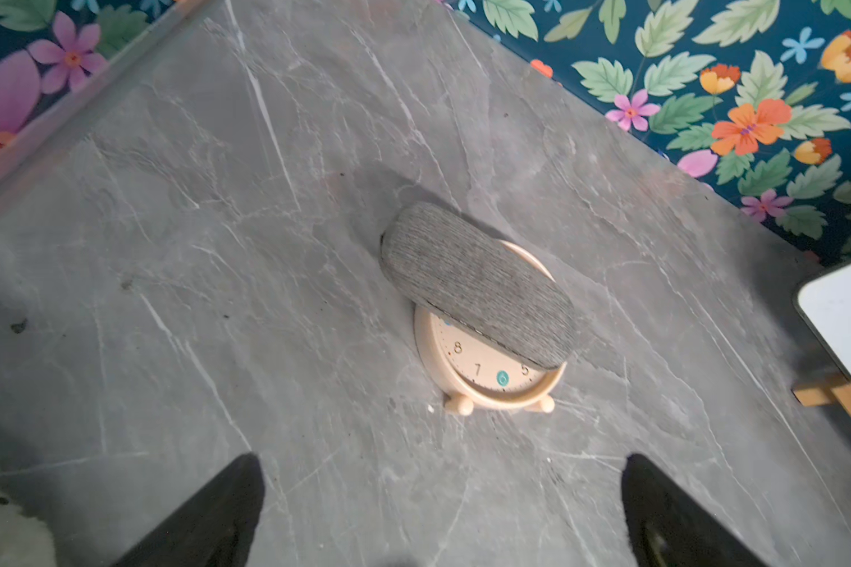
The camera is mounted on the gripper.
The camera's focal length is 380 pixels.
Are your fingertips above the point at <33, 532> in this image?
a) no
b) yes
b
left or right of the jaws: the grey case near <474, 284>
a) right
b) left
a
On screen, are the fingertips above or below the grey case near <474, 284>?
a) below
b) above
a
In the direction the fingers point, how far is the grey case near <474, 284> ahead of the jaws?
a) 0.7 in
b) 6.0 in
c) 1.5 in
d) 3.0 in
b
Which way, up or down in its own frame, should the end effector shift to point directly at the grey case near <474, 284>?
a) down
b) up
a
